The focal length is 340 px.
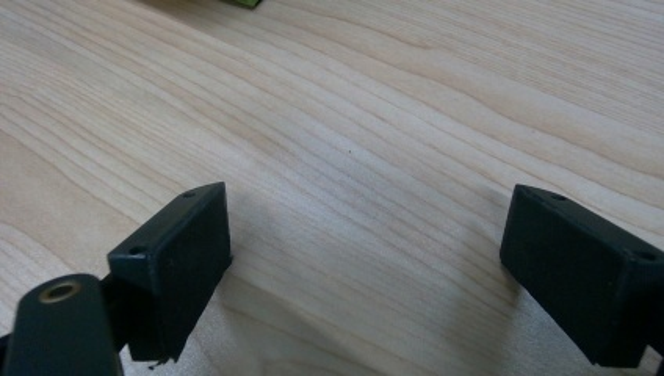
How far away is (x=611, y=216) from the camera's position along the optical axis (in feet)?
0.35

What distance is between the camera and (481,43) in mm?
142

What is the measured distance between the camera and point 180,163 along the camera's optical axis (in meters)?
0.12

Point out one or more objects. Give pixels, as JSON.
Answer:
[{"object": "green lid", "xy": [243, 5]}]

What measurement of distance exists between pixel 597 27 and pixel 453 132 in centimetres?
9.1

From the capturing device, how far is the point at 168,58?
0.455 feet

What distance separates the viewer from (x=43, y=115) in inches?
4.94

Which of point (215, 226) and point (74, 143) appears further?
point (74, 143)

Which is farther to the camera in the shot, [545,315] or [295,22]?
[295,22]

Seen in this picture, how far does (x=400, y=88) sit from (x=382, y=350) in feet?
0.30

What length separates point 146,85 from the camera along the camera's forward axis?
132mm

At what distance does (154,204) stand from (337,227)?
5.9cm

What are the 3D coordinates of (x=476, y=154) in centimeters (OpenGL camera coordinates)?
(5.0, 1.1, -11.6)

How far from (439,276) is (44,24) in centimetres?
19.2

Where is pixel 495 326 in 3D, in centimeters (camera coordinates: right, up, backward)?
(4.4, -3.7, -9.1)

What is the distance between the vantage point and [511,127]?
4.79 inches

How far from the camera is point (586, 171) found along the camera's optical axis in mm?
113

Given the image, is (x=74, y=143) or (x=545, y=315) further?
(x=74, y=143)
